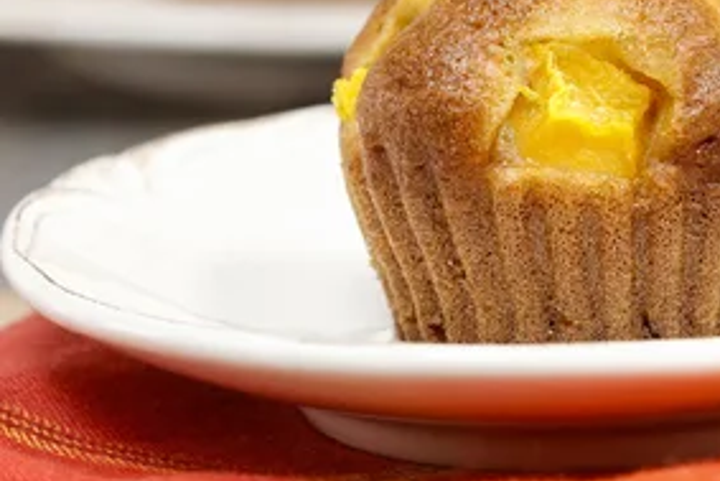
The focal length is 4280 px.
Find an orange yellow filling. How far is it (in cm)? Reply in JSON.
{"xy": [578, 113], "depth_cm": 59.1}
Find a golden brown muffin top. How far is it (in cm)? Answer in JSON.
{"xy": [596, 59], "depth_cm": 59.2}
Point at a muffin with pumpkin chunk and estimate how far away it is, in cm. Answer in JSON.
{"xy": [596, 136], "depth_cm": 59.1}
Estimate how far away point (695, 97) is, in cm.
58.6
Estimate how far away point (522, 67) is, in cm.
59.1
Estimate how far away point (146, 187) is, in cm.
64.4
